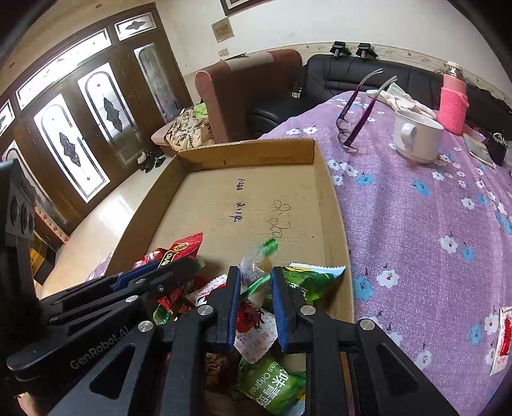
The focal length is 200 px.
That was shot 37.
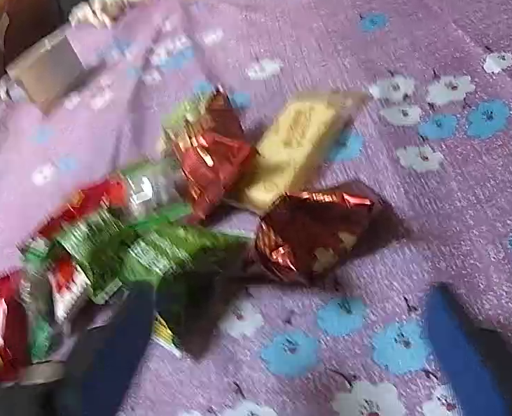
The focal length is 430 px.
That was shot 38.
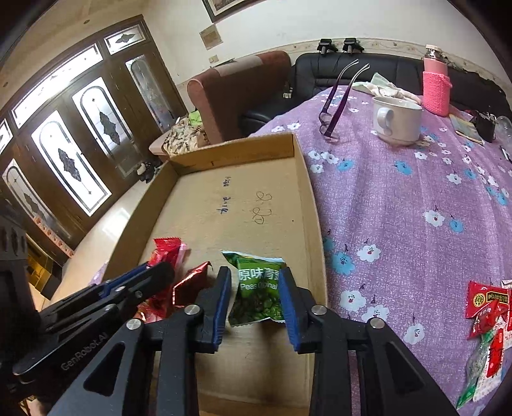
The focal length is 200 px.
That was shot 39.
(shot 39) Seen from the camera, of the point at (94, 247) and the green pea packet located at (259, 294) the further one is the point at (94, 247).
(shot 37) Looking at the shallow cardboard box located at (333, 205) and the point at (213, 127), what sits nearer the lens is the shallow cardboard box located at (333, 205).
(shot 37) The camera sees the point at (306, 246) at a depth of 17.3cm.
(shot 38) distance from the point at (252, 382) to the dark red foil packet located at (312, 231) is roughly 6.2cm
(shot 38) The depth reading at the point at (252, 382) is 15.3cm.
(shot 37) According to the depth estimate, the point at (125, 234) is 18.1cm from the camera.
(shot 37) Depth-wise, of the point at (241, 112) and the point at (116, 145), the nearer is the point at (241, 112).
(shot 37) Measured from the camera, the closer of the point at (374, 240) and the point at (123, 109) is the point at (374, 240).
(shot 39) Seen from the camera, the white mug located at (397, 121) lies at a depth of 19.3cm.
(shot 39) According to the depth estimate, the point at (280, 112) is 116.9cm from the camera.
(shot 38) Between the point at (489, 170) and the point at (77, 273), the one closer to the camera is the point at (489, 170).
